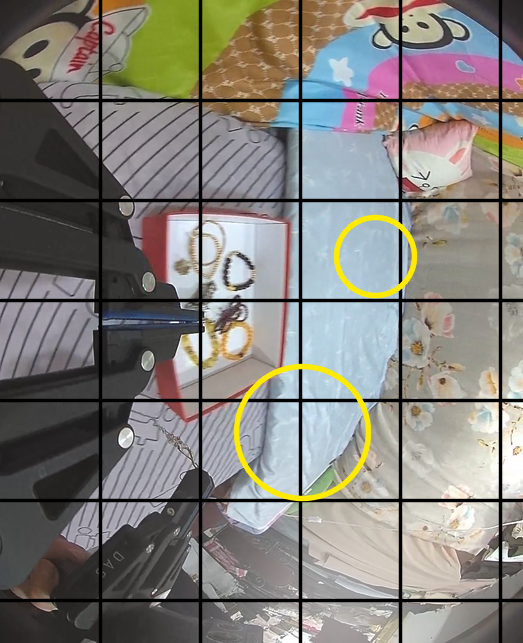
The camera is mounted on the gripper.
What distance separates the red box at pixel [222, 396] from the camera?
32.0 cm
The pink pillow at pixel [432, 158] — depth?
52.9 cm
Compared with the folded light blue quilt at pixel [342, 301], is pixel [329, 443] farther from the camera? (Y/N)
Y
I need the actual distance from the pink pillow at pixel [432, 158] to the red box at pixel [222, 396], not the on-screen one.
90.3 cm
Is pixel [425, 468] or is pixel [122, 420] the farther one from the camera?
pixel [425, 468]
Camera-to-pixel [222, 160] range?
27.6 cm
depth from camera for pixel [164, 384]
27.3 cm
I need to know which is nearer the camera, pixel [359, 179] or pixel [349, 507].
pixel [359, 179]
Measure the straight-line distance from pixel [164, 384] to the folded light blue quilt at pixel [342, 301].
44.3 cm
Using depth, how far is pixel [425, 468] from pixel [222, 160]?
141.4 cm
